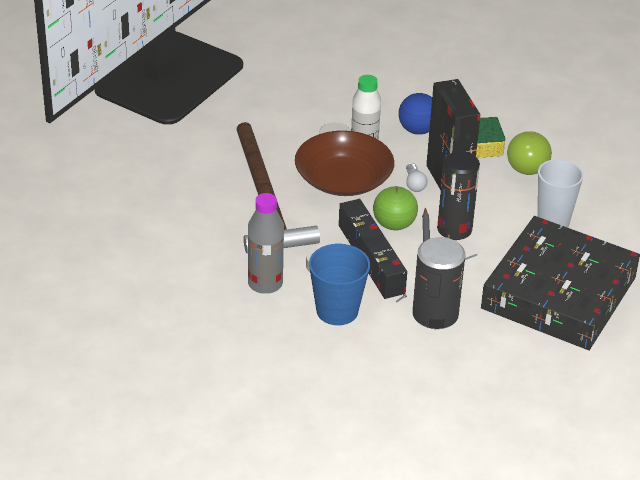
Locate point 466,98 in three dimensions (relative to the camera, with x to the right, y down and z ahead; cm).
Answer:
(21.9, -21.2, 254.9)

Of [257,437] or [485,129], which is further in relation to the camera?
[485,129]

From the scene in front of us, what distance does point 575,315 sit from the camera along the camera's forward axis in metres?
2.363

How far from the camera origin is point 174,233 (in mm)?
2544

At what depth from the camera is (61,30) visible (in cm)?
251.4

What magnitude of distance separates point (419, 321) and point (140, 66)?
74.6 centimetres

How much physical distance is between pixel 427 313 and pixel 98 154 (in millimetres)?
629

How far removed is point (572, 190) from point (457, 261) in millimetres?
267

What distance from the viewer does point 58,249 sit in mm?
2510

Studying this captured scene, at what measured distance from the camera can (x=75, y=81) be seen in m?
2.597

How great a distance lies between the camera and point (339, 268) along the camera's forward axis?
241.9 centimetres

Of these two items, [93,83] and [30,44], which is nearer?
[93,83]

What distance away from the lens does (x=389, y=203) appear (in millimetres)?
2524

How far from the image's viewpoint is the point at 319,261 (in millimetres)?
2398

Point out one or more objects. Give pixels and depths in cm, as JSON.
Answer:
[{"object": "box", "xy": [450, 125], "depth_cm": 253.8}, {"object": "can", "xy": [438, 283], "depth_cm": 234.1}]

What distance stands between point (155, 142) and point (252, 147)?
0.162m

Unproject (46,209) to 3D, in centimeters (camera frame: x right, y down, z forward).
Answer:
(-41.4, -4.6, 257.8)

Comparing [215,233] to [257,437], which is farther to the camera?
[215,233]
